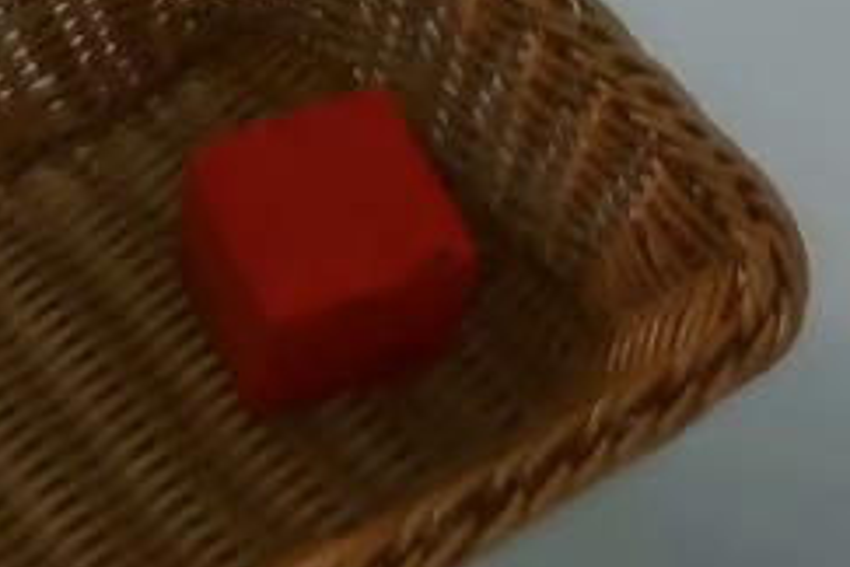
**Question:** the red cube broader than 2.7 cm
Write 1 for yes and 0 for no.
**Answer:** 1

